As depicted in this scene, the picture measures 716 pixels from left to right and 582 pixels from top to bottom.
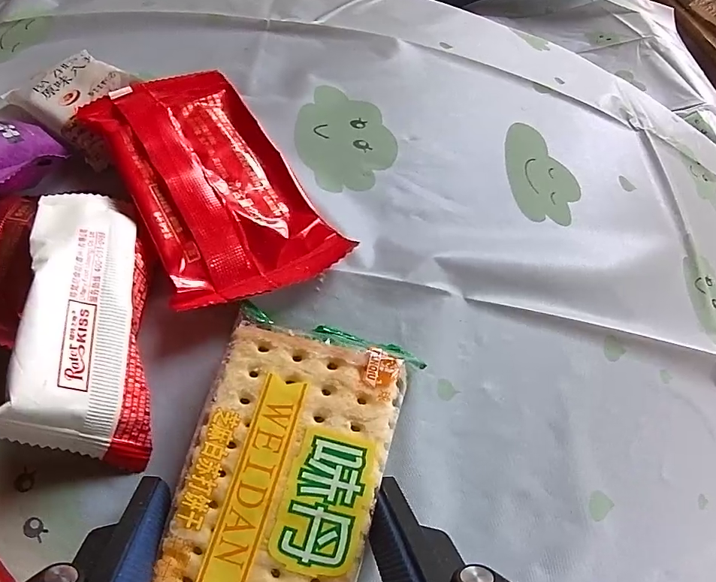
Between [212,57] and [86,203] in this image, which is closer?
[86,203]

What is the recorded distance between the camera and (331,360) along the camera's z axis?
0.397ft

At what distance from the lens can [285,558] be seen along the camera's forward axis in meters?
0.090

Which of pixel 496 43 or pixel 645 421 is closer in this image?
pixel 645 421

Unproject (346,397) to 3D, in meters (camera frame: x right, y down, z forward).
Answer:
(-0.003, 0.027, 0.116)

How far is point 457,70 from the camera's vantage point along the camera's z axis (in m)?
0.242

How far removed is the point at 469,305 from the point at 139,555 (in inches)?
5.17

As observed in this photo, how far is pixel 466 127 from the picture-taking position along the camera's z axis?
0.216 meters

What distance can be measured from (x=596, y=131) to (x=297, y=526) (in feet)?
0.895

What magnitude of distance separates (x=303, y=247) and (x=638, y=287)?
159 millimetres

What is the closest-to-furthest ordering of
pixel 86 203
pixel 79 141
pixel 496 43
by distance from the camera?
pixel 86 203 < pixel 79 141 < pixel 496 43

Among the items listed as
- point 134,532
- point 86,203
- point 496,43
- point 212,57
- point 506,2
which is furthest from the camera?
point 506,2

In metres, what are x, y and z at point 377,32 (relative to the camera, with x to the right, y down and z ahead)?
(0.018, -0.154, 0.245)

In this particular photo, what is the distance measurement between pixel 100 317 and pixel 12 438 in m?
0.041

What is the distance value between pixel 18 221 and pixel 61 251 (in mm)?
27

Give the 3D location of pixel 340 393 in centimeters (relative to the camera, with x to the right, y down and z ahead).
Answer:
(-0.4, 2.6, 11.6)

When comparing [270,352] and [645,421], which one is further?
[645,421]

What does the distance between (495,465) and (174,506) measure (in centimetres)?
9.8

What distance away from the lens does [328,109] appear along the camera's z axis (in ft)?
0.658

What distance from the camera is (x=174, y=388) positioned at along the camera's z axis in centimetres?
12.5

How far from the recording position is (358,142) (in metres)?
0.193

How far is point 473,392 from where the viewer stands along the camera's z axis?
0.483 feet

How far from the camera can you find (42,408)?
3.48 inches
